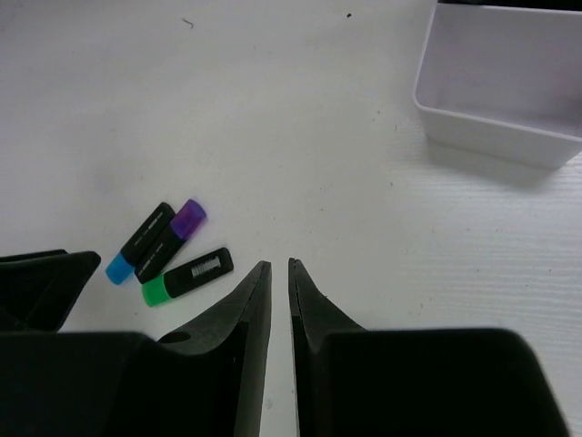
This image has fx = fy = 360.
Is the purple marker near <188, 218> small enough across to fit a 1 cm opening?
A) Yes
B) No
B
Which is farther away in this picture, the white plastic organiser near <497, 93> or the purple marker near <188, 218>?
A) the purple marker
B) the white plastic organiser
A
